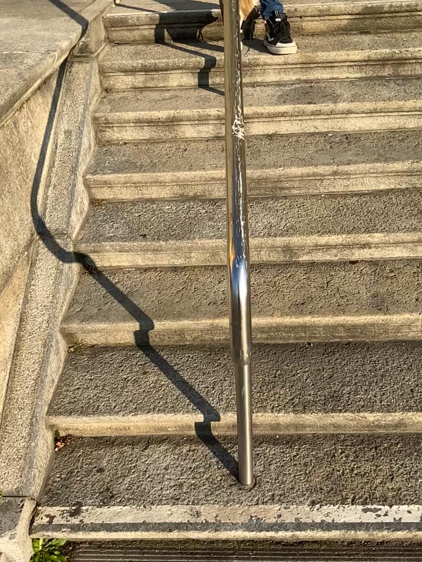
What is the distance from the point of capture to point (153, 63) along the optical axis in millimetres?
2562

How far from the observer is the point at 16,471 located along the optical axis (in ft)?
5.24

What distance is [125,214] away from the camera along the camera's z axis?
7.10ft

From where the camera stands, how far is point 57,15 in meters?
2.50

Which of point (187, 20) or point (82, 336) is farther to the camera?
point (187, 20)

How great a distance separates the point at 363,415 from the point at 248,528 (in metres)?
0.49

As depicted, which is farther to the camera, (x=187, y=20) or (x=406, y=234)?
(x=187, y=20)

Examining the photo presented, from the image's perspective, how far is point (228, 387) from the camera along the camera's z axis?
1.75m

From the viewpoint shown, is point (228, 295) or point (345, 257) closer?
point (228, 295)

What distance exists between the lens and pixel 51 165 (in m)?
2.07

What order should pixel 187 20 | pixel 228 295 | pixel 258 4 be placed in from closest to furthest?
pixel 228 295 < pixel 258 4 < pixel 187 20

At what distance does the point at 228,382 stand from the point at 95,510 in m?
0.55

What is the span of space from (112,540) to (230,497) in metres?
0.39

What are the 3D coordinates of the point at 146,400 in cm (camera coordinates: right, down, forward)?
(-21, 39, 174)

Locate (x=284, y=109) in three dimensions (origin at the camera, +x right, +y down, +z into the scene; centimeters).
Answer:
(32, -76, 240)

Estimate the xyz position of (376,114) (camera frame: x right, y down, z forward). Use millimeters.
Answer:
(718, -724, 2364)

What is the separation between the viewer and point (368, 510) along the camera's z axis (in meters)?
1.53

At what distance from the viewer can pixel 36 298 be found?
1.86m

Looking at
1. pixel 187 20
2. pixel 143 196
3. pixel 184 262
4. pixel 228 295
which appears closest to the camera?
pixel 228 295

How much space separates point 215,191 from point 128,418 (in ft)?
3.30

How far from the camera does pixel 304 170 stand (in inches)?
86.9

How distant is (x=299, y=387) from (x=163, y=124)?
133cm

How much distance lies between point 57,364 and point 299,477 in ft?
2.86
